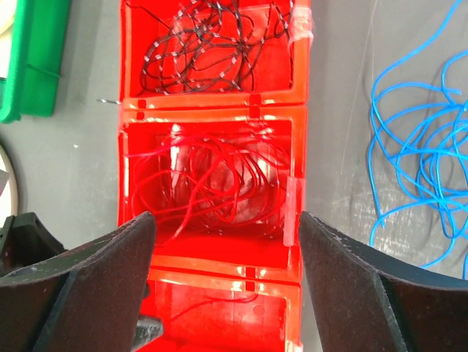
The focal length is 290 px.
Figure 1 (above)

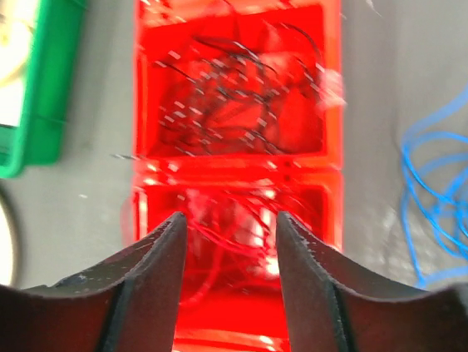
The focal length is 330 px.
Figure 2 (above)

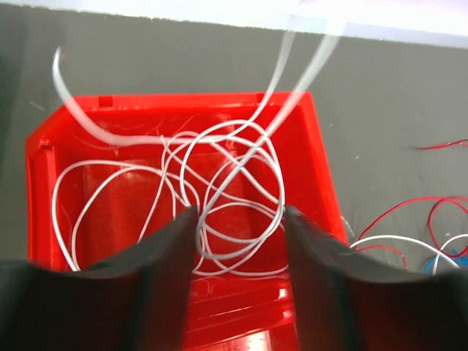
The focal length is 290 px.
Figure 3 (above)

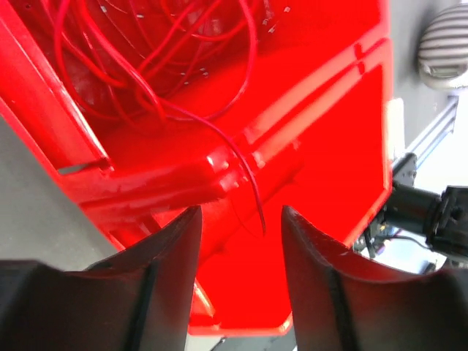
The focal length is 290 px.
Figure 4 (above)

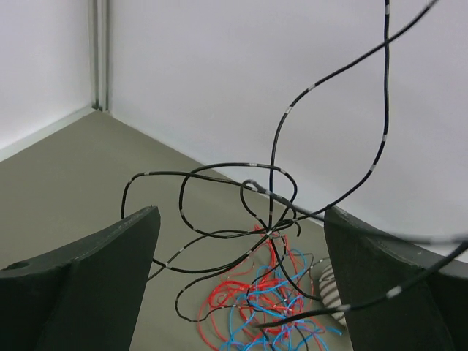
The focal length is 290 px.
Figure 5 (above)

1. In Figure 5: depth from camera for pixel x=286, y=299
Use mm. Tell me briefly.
The distance between the lens and pixel x=286, y=299 is 415 mm.
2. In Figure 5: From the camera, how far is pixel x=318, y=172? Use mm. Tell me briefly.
The camera sees pixel x=318, y=172 at a depth of 532 mm.
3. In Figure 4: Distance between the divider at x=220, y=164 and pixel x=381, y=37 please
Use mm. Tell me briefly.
Straight-line distance, the divider at x=220, y=164 to pixel x=381, y=37: 124 mm.
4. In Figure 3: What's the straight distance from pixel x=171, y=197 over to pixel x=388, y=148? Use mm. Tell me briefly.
Going straight from pixel x=171, y=197 to pixel x=388, y=148 covers 222 mm.
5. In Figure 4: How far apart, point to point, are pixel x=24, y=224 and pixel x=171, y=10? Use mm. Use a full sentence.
Measured point to point, pixel x=24, y=224 and pixel x=171, y=10 are 131 mm apart.
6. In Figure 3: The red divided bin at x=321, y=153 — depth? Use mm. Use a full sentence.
Relative to the camera, the red divided bin at x=321, y=153 sits at a depth of 177 mm.
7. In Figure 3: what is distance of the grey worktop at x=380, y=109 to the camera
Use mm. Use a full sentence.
The z-distance from the camera to the grey worktop at x=380, y=109 is 302 mm.
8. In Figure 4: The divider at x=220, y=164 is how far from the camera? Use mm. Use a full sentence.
The z-distance from the camera to the divider at x=220, y=164 is 100 mm.
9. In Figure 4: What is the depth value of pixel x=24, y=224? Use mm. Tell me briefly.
The camera sees pixel x=24, y=224 at a depth of 135 mm.
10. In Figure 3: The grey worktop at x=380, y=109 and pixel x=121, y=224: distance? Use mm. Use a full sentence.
Measured in 3D, the distance from the grey worktop at x=380, y=109 to pixel x=121, y=224 is 276 mm.
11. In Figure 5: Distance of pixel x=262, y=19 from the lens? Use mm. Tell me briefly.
The camera is separated from pixel x=262, y=19 by 425 mm.
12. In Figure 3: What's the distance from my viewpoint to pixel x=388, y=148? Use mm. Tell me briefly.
Pixel x=388, y=148 has a depth from the camera of 291 mm.
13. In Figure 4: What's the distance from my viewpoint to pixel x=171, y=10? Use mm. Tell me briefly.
The photo places pixel x=171, y=10 at a depth of 152 mm.
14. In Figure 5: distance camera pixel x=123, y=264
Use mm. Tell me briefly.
Pixel x=123, y=264 is at a depth of 105 mm.
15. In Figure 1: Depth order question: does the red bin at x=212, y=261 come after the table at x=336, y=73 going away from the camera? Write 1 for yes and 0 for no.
0
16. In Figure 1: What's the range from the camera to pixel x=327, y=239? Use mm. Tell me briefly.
Measured from the camera, pixel x=327, y=239 is 106 mm away.
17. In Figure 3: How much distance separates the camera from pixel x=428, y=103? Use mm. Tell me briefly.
Pixel x=428, y=103 lies at roughly 324 mm from the camera.
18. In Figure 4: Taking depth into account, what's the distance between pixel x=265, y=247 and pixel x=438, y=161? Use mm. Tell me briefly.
Pixel x=265, y=247 and pixel x=438, y=161 sit about 553 mm from each other.
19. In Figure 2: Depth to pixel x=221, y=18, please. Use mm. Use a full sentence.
From where the picture was taken, pixel x=221, y=18 is about 234 mm away.
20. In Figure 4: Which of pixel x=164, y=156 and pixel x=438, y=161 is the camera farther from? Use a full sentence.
Comparing pixel x=164, y=156 with pixel x=438, y=161, the object at greater depth is pixel x=438, y=161.
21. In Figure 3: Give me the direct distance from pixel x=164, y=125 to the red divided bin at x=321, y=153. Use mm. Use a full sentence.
A string stretched from pixel x=164, y=125 to the red divided bin at x=321, y=153 would measure 99 mm.
